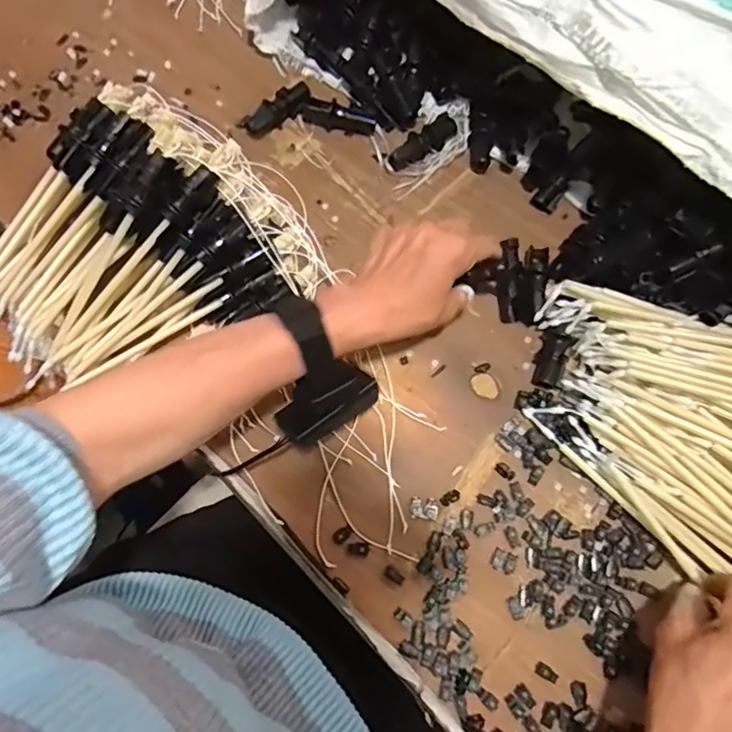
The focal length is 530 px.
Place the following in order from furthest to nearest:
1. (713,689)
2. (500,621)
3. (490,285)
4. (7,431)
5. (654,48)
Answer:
(490,285)
(500,621)
(654,48)
(713,689)
(7,431)

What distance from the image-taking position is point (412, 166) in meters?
0.478

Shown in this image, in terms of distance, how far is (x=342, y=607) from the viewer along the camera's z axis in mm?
380

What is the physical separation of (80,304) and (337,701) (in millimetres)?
343

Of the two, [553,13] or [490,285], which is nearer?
[553,13]

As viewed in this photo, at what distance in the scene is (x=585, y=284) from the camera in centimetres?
41.5

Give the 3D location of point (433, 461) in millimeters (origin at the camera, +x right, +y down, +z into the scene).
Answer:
(52, 74, 414)

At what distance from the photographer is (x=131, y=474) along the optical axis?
305 millimetres

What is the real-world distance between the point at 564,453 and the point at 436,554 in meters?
0.125

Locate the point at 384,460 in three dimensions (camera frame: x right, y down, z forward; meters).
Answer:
(0.015, 0.073, 0.412)

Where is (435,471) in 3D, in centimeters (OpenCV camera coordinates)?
(5.3, 8.1, 41.2)

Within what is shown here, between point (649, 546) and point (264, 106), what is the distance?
1.568 ft

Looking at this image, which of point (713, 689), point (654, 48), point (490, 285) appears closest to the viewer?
point (713, 689)

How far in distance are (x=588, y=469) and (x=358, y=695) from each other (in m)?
0.401

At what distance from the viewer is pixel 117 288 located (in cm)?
41.0

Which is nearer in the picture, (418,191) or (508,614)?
(508,614)

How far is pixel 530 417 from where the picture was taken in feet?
1.374

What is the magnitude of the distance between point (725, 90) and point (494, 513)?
311 millimetres

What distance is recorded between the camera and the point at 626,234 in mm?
395

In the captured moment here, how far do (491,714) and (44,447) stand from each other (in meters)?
0.331

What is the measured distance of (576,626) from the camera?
0.381 metres

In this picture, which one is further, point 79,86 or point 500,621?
point 79,86

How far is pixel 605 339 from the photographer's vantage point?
406mm
